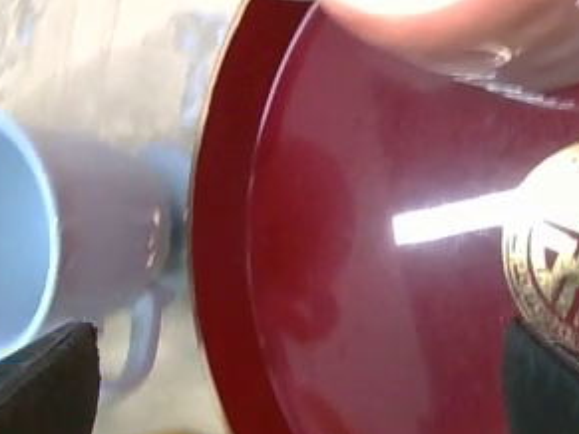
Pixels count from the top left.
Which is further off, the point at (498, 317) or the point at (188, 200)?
the point at (188, 200)

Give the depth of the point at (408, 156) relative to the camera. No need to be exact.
27 cm

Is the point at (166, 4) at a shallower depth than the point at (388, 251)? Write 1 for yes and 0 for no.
0

